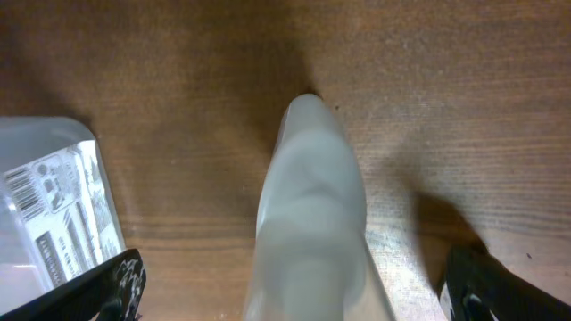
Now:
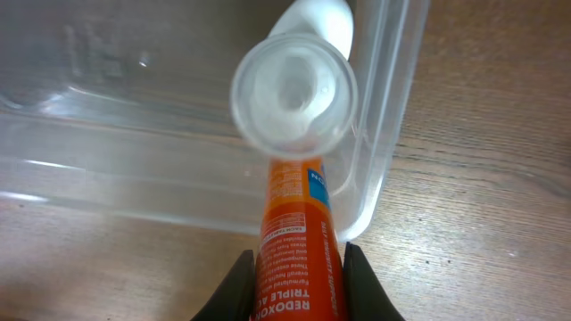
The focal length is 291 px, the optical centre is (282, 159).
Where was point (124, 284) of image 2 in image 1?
out of view
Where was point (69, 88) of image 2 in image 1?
out of view
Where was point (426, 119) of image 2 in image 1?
[205, 194]
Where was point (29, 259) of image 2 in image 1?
out of view
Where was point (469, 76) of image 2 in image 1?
[225, 145]
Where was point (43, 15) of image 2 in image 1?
out of view
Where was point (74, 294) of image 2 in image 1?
out of view
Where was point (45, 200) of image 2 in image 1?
out of view
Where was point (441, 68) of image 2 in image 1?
[194, 143]
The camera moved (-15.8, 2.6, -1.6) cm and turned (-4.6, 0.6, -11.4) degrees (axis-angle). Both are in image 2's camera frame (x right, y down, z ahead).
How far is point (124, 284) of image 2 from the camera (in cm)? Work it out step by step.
Same point in image 1: out of view, so can't triangulate
Estimated depth ~ 31.7 cm
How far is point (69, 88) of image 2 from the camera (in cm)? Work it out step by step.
Same point in image 1: out of view, so can't triangulate
Estimated depth ~ 23.0 cm
